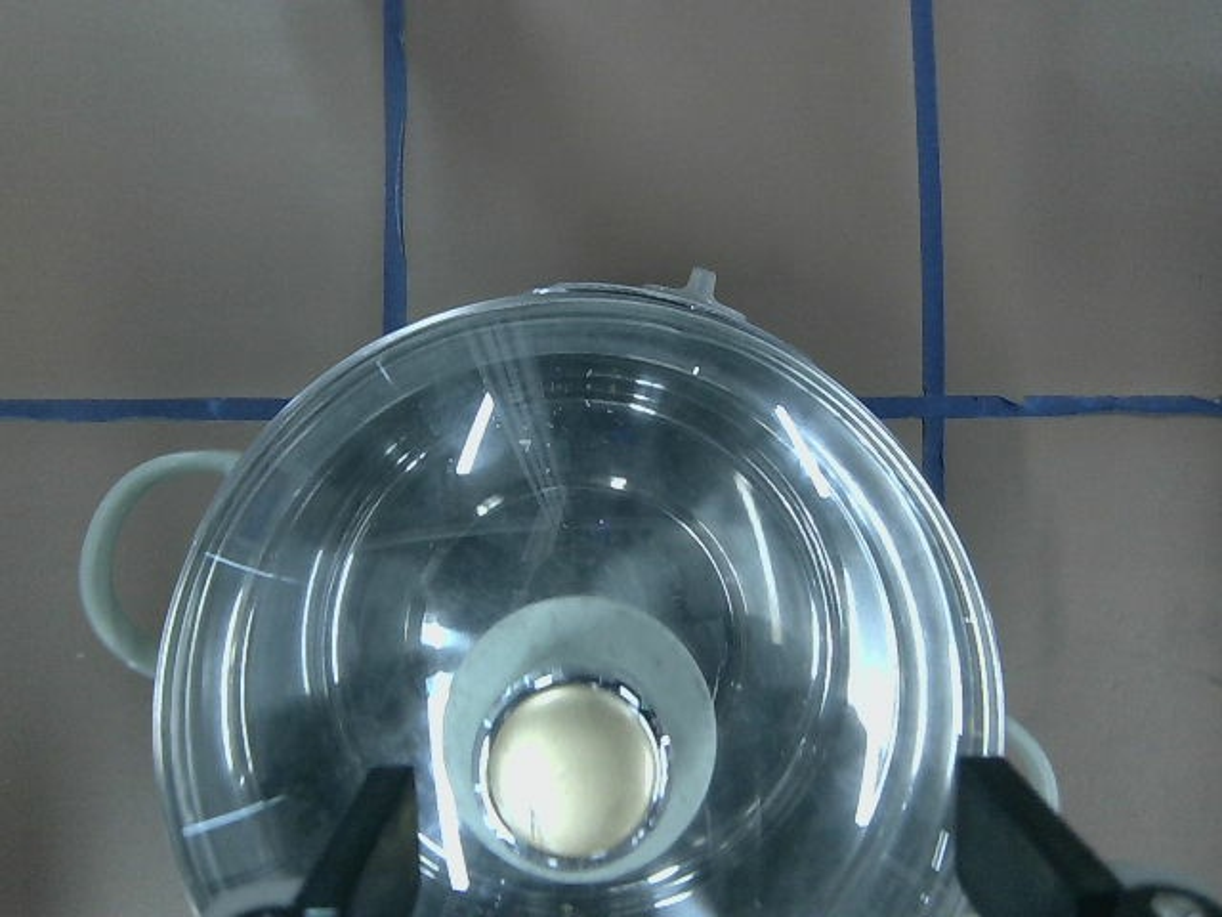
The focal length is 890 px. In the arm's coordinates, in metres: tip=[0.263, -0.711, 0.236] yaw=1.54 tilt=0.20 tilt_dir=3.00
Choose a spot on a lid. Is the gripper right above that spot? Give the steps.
Lid: at (575, 554)
Spot straight below the gripper: (663, 725)
Offset right in the picture ≈ -0.024 m
Offset up in the picture ≈ 0.036 m
Picture right, in the arm's axes = (cos(yaw), sin(yaw)) = (cos(1.54), sin(1.54)) = (0.031, 1.000)
Picture up, in the arm's axes = (-sin(yaw), cos(yaw)) = (-1.000, 0.031)
Move = offset right × picture right + offset up × picture up = -0.024 × (0.031, 1.000) + 0.036 × (-1.000, 0.031) = (-0.037, -0.023) m
Goal = tip + move = (0.263, -0.711) + (-0.037, -0.023) = (0.226, -0.734) m
Distance to move = √((-0.037)² + (-0.023)²) = 0.044 m
Lined up (within 0.02 m)? 0.044 ≥ 0.02, so no
